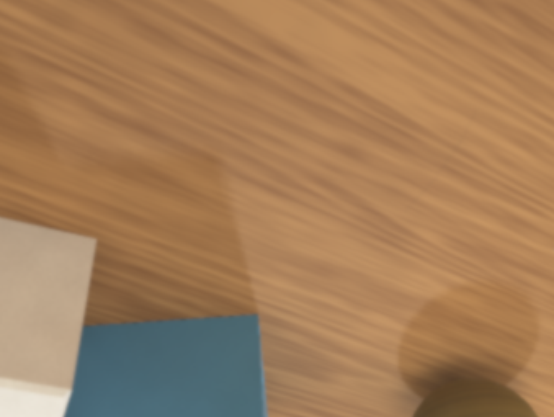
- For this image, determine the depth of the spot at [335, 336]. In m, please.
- ~0.207 m
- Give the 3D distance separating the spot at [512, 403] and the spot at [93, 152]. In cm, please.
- ~13.2 cm
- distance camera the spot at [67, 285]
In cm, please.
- ~16.2 cm
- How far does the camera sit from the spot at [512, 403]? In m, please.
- ~0.204 m
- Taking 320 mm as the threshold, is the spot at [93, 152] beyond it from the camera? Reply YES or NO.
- NO
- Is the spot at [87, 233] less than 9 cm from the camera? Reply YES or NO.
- NO
